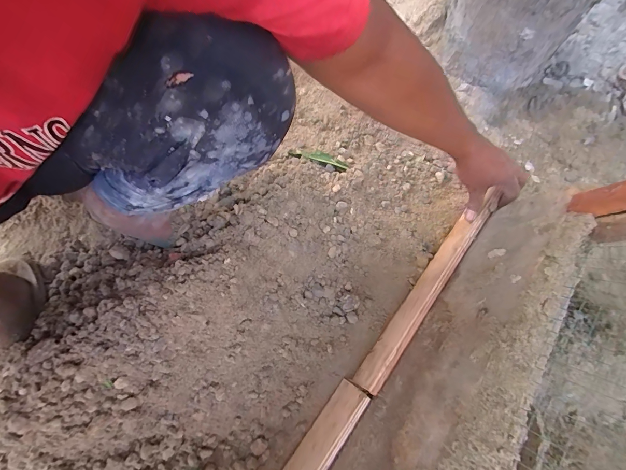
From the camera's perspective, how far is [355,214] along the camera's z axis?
58.6 cm

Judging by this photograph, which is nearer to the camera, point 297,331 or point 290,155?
point 297,331

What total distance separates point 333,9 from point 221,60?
87mm

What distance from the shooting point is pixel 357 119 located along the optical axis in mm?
691

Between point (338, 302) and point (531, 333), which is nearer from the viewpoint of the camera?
point (531, 333)

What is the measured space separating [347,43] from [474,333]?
32.5cm

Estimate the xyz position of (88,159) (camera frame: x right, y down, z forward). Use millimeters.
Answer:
(-179, -60, 261)

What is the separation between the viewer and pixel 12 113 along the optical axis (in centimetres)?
18.6

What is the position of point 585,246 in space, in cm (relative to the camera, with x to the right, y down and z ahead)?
(34.3, 1.5, 39.4)

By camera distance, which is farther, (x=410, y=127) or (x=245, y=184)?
(x=245, y=184)

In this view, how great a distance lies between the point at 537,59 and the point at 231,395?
812mm

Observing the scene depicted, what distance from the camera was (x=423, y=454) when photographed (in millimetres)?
310

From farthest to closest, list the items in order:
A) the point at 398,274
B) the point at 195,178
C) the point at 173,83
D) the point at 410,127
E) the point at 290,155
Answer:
the point at 290,155 > the point at 398,274 > the point at 410,127 > the point at 195,178 > the point at 173,83

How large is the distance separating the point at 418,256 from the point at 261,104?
453mm

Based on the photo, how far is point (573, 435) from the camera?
0.381 meters

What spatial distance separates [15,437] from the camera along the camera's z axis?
396mm

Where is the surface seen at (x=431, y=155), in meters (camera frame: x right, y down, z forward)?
(0.252, -0.169, 0.674)

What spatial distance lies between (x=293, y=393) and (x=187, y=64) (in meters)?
0.469

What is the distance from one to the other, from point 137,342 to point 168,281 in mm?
86

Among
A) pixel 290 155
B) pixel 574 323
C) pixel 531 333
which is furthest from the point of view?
pixel 290 155

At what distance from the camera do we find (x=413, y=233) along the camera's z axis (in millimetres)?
608

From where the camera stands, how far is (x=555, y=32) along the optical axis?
560mm

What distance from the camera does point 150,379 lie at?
44.0 cm
